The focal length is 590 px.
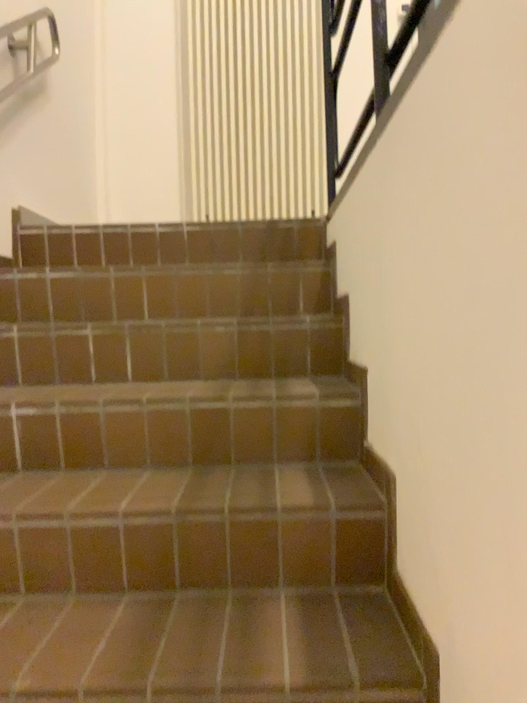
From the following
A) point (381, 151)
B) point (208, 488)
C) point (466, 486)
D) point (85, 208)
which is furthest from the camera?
point (85, 208)

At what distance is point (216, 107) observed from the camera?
10.9 feet

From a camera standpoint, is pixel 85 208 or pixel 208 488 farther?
pixel 85 208

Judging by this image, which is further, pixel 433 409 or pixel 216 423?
pixel 216 423

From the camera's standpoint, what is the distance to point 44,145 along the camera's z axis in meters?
2.49

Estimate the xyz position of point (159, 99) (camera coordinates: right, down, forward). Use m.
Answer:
(-0.61, -1.44, 3.47)

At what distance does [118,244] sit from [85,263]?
0.50 ft

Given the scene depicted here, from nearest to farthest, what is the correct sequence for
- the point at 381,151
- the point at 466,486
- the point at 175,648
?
the point at 466,486
the point at 175,648
the point at 381,151

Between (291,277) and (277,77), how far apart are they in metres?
1.79

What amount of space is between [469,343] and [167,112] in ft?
10.4

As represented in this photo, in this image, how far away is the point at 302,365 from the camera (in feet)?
5.62

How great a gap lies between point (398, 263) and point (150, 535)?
2.34 ft

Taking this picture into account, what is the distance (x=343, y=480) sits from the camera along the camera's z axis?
1.37m

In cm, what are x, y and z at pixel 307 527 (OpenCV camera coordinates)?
(9, 36, 116)

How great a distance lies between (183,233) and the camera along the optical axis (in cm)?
233

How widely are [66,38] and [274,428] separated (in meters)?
2.37

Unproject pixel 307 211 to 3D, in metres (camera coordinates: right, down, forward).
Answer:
(0.25, -0.75, 3.33)

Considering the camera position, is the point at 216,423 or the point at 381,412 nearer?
the point at 381,412

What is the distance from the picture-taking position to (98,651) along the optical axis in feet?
3.23

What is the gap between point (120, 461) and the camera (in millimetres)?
1451

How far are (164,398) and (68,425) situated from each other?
0.78 feet

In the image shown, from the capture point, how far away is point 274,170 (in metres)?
3.31

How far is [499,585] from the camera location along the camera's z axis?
0.62 m
